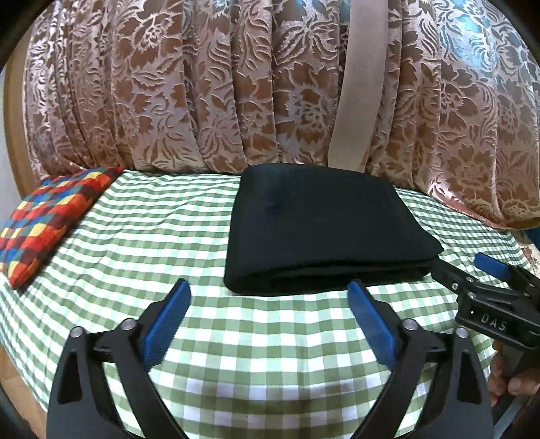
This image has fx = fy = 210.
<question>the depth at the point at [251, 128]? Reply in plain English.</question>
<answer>40.3 centimeters.</answer>
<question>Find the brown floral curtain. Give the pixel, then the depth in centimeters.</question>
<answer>[236, 84], 34.1 centimeters</answer>
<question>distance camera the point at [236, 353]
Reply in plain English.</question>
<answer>That's 17.1 centimeters.</answer>
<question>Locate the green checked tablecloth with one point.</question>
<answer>[142, 236]</answer>
